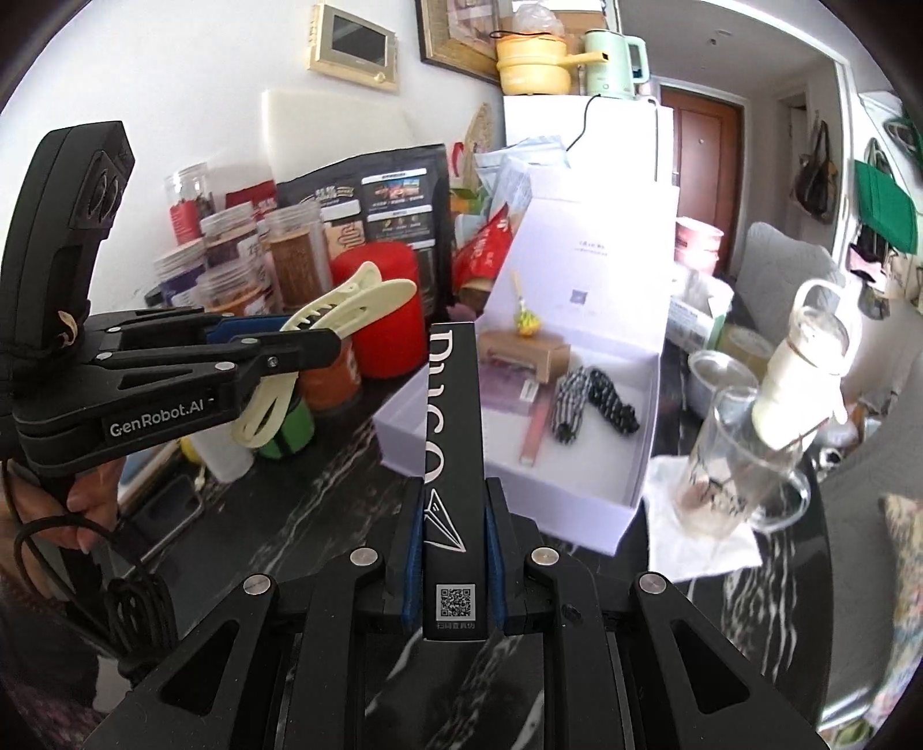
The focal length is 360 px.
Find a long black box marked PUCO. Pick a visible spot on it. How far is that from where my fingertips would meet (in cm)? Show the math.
Where the fingertips would meet: pixel (456, 491), depth ≈ 12.9 cm
Long black box marked PUCO: pixel (453, 483), depth ≈ 10.4 cm
Ahead = object depth − fingertip depth = 10.4 − 12.9 = -2.5 cm
Right of the fingertips ≈ -0.1 cm
Down from the fingertips ≈ -1.0 cm
Total distance = √(ahead² + right² + down²) = √((-2.5)² + (-0.1)² + (-1.0)²) = 2.7 cm
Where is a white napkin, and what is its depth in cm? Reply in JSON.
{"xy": [681, 555], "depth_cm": 21.8}
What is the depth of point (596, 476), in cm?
29.2
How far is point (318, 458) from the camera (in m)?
0.337
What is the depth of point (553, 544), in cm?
24.8
